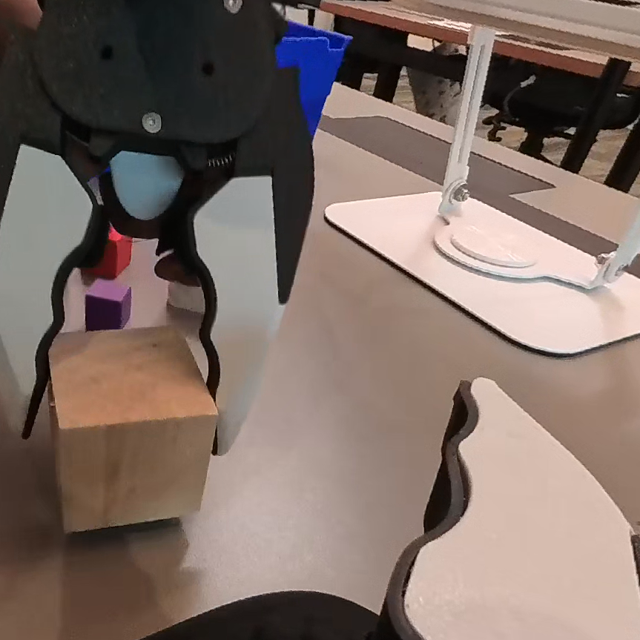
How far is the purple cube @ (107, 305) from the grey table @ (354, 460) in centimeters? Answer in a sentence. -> It comes to 14.8 centimetres.
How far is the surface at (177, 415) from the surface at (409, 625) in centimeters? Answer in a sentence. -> It comes to 12.2 centimetres.
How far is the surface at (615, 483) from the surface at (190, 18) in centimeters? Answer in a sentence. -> It comes to 26.2 centimetres.
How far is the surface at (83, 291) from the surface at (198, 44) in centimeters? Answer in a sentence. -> It comes to 19.2 centimetres.
